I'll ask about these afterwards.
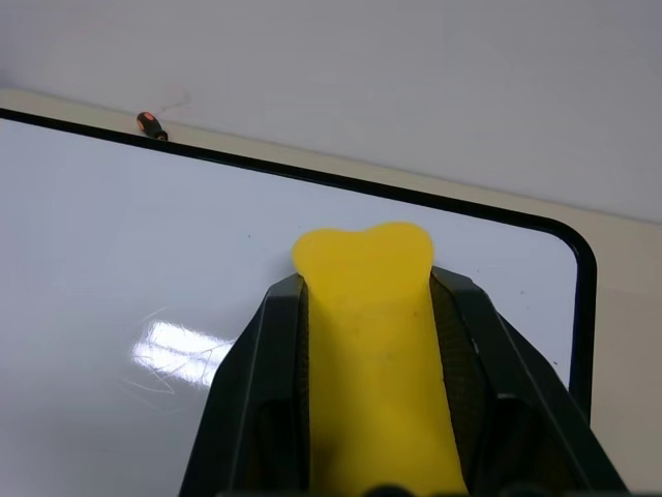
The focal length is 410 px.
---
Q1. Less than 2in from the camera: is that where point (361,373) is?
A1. no

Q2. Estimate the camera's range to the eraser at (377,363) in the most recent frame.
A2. 3.5in

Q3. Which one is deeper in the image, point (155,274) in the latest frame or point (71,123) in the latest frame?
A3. point (71,123) in the latest frame

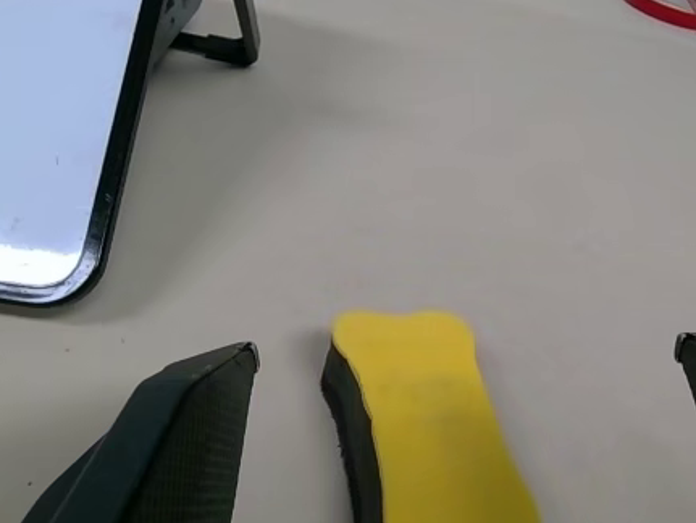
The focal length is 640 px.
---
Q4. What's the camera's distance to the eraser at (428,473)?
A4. 4.9in

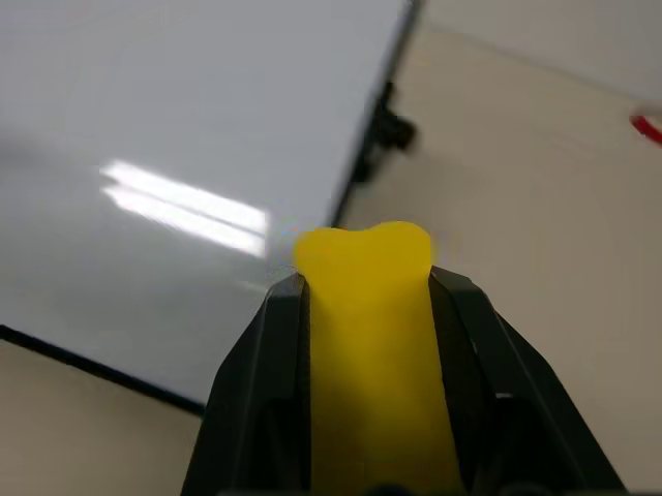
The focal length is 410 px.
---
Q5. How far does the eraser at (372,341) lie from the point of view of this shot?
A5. 3.5in

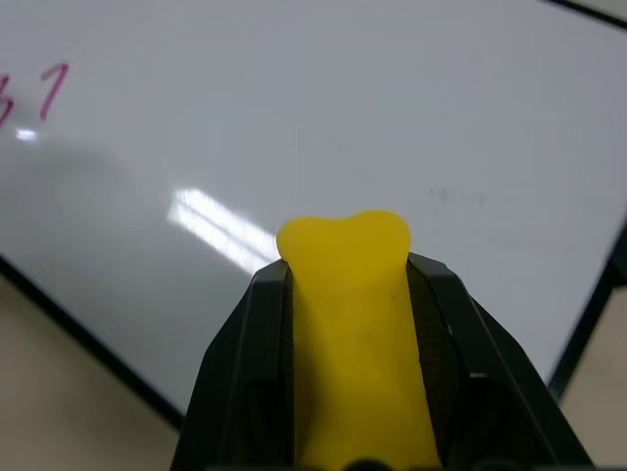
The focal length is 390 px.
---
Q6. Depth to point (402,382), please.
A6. 3.2in

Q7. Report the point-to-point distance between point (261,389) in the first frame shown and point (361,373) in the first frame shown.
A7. 1.2in

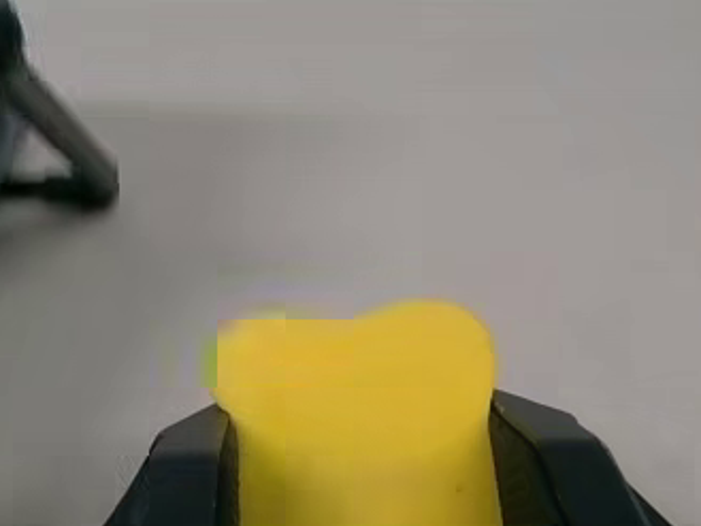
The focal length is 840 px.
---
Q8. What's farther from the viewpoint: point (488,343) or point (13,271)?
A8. point (13,271)

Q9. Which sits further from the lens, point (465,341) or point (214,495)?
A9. point (465,341)

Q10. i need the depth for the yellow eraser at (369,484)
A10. 3.6in

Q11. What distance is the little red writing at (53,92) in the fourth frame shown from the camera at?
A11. 6.0in

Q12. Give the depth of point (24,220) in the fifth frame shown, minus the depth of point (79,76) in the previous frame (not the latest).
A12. 3.0in

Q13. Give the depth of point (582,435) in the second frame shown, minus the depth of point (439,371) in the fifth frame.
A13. 2.2in

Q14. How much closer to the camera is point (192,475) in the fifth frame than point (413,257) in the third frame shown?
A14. 0.9in

